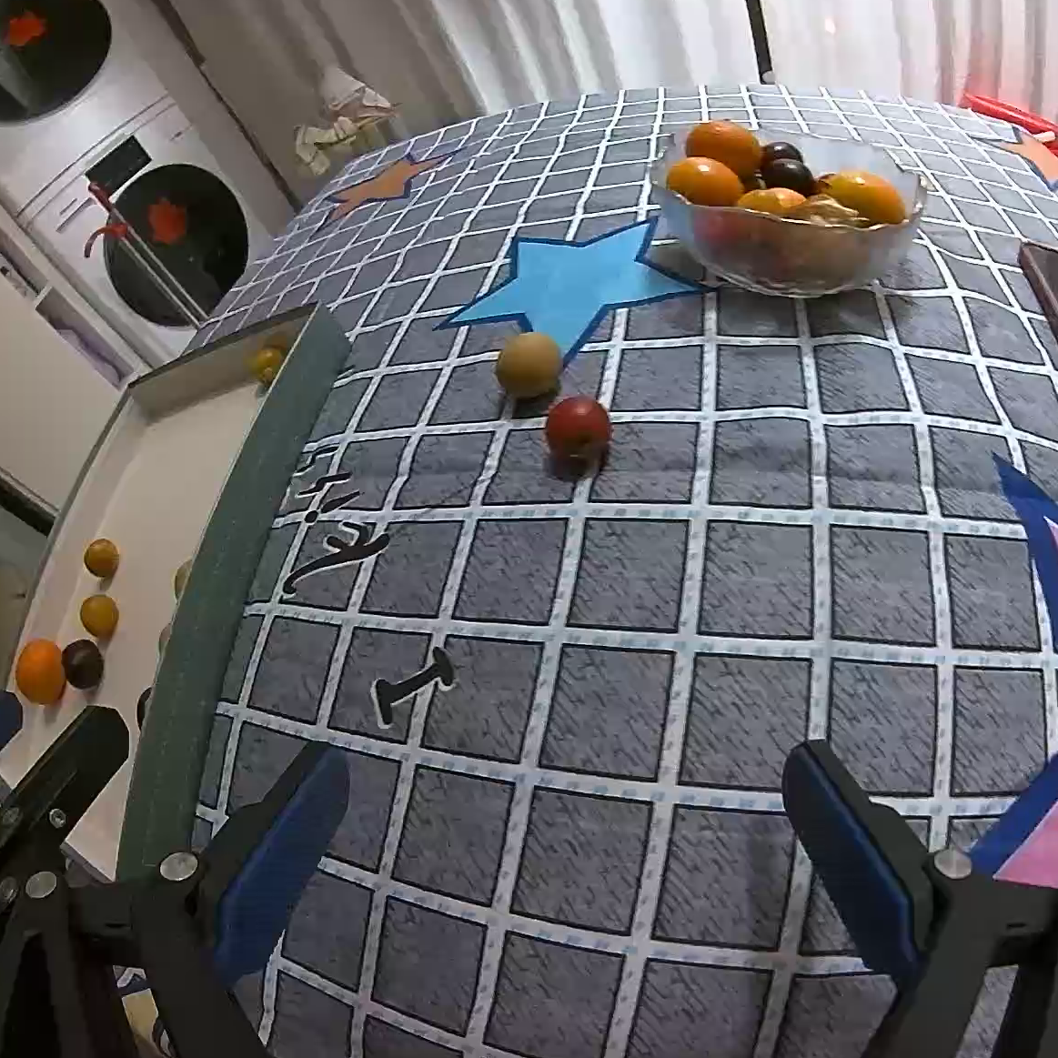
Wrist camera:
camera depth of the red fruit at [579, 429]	17.8 cm
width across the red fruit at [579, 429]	2.1 cm
